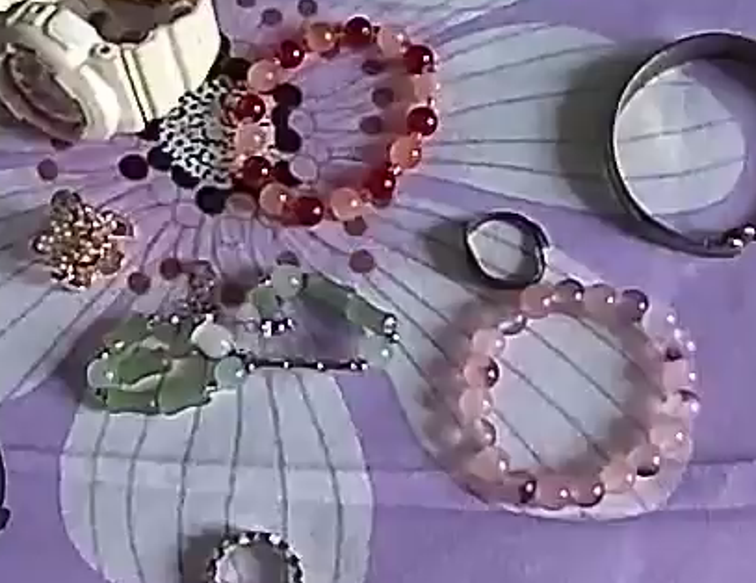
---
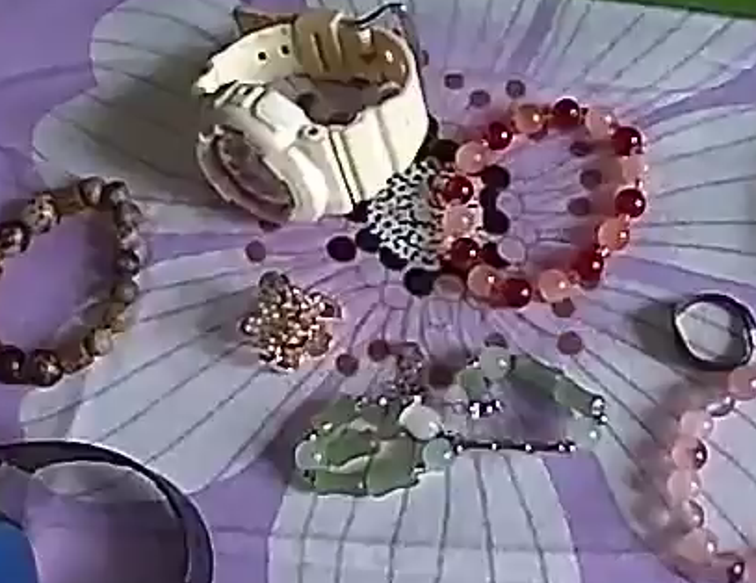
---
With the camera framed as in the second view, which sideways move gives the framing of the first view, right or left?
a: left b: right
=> b
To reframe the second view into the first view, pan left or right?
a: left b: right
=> b
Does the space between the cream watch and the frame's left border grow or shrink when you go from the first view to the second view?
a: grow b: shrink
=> a
